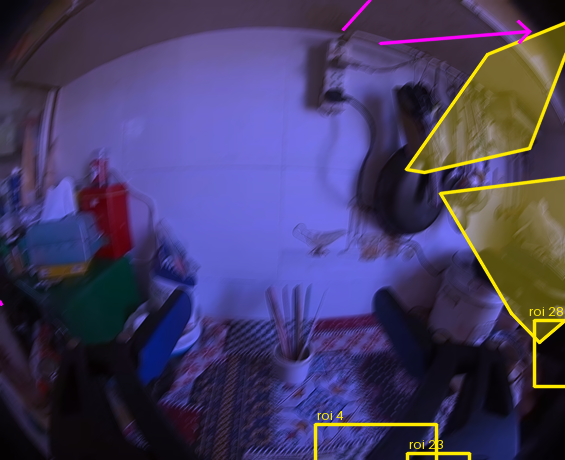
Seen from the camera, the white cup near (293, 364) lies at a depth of 0.384 m.
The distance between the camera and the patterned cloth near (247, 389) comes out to 0.390 m.
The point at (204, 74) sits 0.411 m from the camera.
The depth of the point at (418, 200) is 0.446 m.
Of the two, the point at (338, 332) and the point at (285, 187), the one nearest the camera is the point at (285, 187).
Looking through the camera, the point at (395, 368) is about 0.429 m away.
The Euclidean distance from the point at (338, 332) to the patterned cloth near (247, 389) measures 0.325 m.
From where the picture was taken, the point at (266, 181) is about 0.494 m away.
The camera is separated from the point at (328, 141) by 0.473 m.
